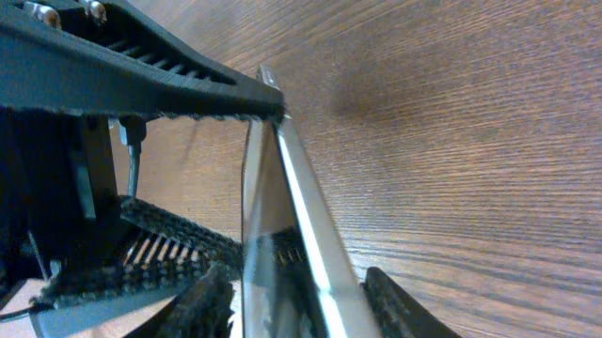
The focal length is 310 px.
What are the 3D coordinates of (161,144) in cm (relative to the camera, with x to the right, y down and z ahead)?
(-17.9, -3.1, 39.7)

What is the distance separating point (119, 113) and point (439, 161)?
0.473 ft

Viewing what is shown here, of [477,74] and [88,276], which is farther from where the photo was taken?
[477,74]

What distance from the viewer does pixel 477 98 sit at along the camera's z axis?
0.145 meters

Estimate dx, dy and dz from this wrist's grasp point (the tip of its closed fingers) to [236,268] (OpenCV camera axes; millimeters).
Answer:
(-27, 9, 37)

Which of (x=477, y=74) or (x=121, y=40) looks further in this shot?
(x=477, y=74)

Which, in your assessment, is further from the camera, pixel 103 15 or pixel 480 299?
pixel 480 299

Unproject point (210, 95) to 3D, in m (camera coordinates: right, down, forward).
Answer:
(-0.024, -0.020, 0.083)

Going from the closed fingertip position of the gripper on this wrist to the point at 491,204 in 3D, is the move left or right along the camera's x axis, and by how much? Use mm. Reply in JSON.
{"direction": "right", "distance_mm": 91}

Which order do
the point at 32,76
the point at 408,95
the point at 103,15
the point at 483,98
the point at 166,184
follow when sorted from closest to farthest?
the point at 32,76
the point at 103,15
the point at 483,98
the point at 408,95
the point at 166,184

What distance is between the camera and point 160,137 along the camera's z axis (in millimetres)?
398

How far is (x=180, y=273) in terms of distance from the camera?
0.123m

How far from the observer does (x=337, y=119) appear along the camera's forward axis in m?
0.202

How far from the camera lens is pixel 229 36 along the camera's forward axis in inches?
11.19

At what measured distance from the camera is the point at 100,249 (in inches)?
4.99

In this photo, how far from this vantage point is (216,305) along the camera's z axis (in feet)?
0.266

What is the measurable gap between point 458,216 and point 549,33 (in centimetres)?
8.8

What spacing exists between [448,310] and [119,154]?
0.489m

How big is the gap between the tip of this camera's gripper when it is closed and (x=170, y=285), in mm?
57

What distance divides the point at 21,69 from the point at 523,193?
176 millimetres

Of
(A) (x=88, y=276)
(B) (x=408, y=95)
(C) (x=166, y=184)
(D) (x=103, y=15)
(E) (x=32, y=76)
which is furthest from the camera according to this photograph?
(C) (x=166, y=184)

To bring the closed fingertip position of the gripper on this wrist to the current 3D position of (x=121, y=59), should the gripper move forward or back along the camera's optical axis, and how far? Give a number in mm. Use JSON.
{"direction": "back", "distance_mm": 21}

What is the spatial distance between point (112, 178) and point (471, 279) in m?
0.184

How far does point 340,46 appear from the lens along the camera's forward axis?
0.650 ft

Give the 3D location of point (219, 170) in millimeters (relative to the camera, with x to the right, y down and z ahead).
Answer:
(-78, 2, 302)

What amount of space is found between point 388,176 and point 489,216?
0.178ft

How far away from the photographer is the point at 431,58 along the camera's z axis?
6.27 inches
